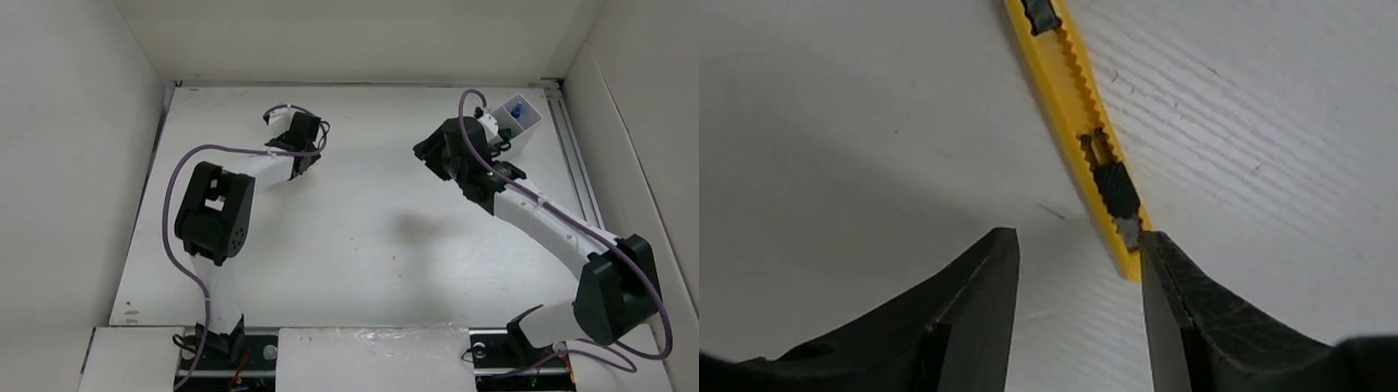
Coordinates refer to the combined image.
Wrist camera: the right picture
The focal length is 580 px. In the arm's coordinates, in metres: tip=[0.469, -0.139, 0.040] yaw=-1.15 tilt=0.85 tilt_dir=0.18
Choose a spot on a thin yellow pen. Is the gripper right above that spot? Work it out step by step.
Thin yellow pen: pixel (1073, 97)
Going straight down, the gripper lands at: (1060, 228)
Offset right in the image ≈ 0.003 m
Offset up in the image ≈ 0.038 m
Image right, in the arm's axes = (cos(yaw), sin(yaw)) = (cos(-1.15), sin(-1.15)) = (0.408, -0.913)
Image up, in the arm's axes = (-sin(yaw), cos(yaw)) = (0.913, 0.408)
Move = offset right * image right + offset up * image up = 0.003 * (0.408, -0.913) + 0.038 * (0.913, 0.408) = (0.036, 0.013) m
Goal = tip + move = (0.469, -0.139) + (0.036, 0.013) = (0.505, -0.126) m
Distance to move = sqrt(0.036^2 + 0.013^2) = 0.038 m
Lined up (within 0.02 m)? 0.038 >= 0.02, so no
